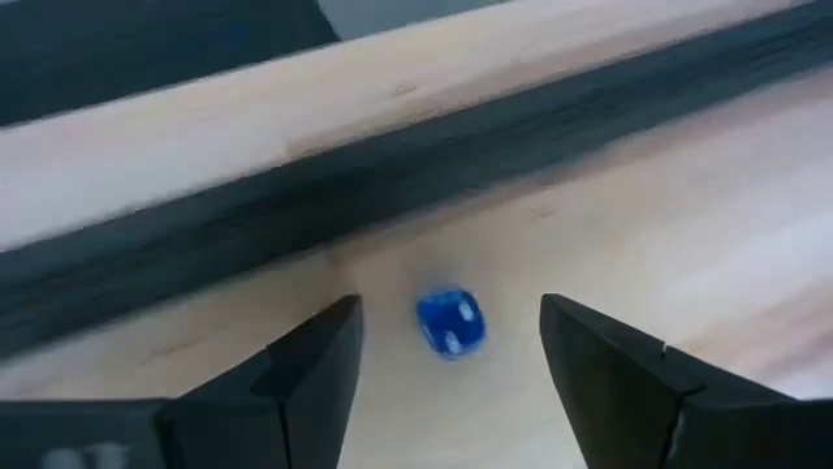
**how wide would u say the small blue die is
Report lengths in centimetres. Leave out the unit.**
1.6

